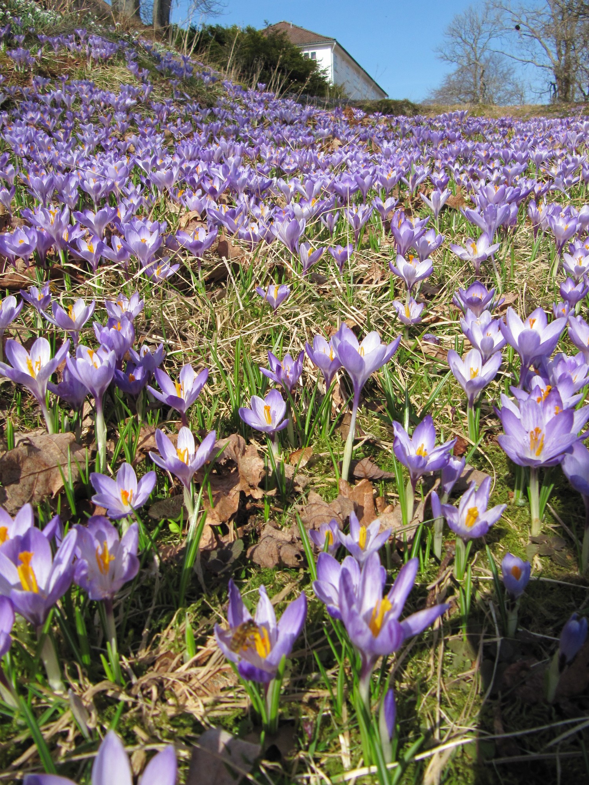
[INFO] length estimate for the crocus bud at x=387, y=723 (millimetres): 31
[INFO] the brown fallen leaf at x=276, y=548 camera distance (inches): 14.4
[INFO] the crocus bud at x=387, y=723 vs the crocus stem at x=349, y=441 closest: crocus bud
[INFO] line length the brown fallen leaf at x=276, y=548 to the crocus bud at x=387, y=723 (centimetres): 12.4
